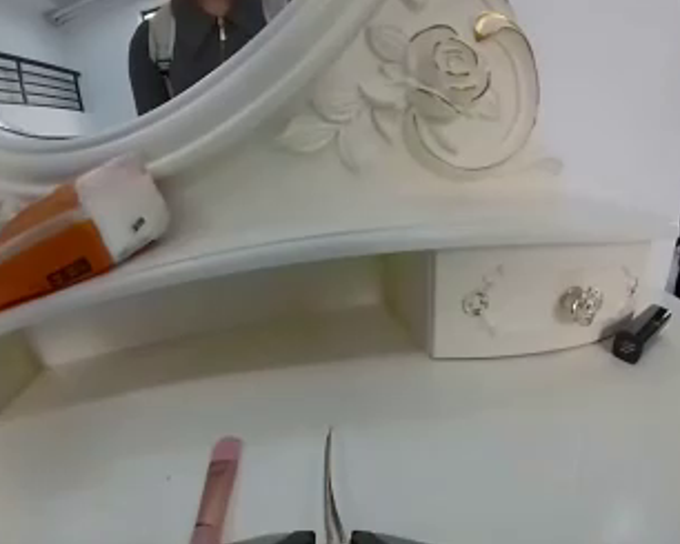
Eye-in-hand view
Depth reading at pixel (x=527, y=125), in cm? 26.8 centimetres
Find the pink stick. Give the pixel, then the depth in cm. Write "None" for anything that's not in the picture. (x=218, y=494), 12.2 centimetres
